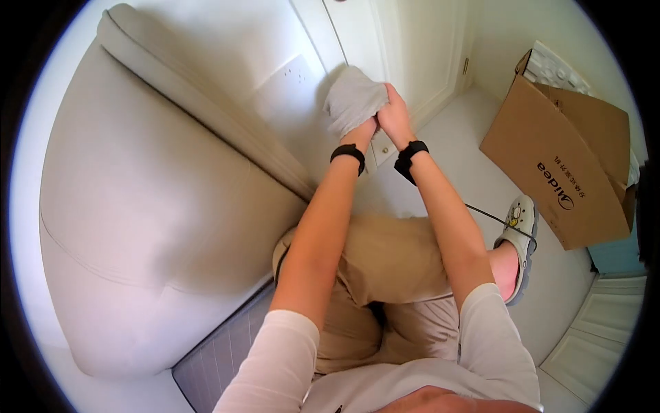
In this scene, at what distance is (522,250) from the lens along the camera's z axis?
31.8 cm

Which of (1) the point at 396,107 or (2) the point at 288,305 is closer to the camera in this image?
(2) the point at 288,305

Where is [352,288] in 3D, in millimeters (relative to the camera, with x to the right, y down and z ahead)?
(37, 128, 349)

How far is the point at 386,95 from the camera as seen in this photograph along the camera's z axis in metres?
0.383

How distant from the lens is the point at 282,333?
0.201 m

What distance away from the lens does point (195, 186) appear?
0.221 meters

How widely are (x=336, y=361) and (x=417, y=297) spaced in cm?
24.0

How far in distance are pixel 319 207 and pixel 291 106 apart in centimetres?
28.8

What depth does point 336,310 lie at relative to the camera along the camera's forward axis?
422 millimetres

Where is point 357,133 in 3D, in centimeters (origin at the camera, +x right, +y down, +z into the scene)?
(5.2, -16.0, 39.9)

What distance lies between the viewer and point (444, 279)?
0.345 meters

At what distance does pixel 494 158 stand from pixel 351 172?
0.912m

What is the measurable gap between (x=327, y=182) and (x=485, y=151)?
3.100 ft

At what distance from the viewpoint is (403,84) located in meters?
0.645

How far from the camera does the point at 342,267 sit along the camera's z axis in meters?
0.348

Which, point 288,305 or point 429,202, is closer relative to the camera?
point 288,305

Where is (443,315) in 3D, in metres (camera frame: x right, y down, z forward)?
(0.247, 0.224, 0.378)

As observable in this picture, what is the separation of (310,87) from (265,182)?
29.7 cm

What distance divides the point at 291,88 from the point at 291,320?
0.455 meters

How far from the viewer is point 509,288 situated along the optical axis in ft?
1.036
